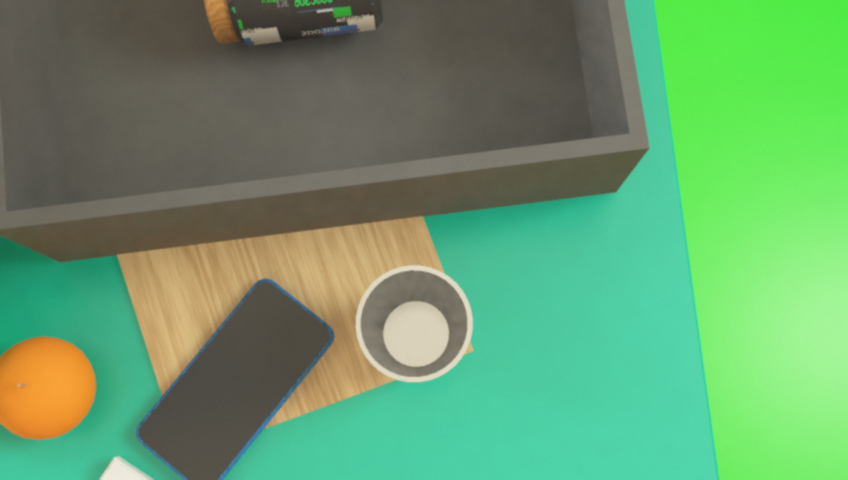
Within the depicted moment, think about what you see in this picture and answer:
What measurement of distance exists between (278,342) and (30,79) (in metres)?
0.243

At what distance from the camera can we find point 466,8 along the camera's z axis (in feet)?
2.549

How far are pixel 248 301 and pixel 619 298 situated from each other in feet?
0.853

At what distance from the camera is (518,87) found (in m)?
0.766

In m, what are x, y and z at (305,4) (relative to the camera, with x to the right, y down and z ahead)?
(-0.079, -0.157, 0.702)

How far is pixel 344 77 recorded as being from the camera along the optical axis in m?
0.768

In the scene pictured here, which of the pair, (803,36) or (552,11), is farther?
(803,36)

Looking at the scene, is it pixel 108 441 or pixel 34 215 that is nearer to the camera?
pixel 34 215

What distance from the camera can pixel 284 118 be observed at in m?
0.763

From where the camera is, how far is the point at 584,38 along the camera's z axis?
2.442 feet

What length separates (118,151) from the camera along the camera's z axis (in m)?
0.760

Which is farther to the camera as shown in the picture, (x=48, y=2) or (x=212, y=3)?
(x=48, y=2)

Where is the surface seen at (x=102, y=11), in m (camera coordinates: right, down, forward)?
(-0.238, -0.169, 0.780)

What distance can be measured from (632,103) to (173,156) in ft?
1.084

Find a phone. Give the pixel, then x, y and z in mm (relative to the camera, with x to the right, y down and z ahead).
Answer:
(235, 384), at (-129, 99, 722)

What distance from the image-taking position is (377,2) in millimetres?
711

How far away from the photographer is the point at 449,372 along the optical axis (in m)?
0.732

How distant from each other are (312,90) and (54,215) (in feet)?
0.710
